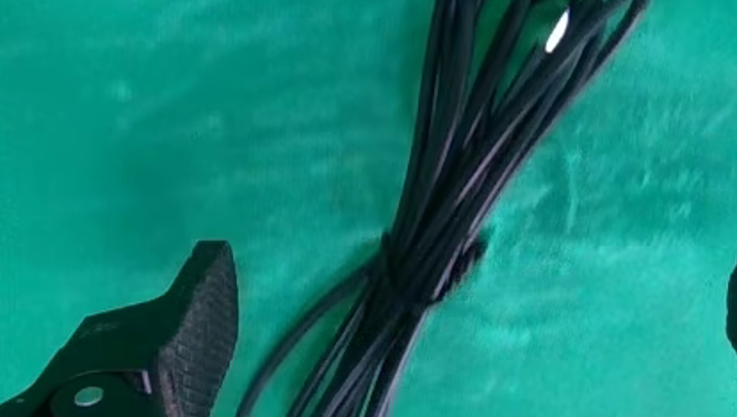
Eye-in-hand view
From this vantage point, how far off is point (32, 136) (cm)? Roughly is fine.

16

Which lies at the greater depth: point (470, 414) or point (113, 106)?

point (470, 414)

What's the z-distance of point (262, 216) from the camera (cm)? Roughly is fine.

17

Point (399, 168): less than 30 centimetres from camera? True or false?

true

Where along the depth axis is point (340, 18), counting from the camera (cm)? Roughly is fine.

16

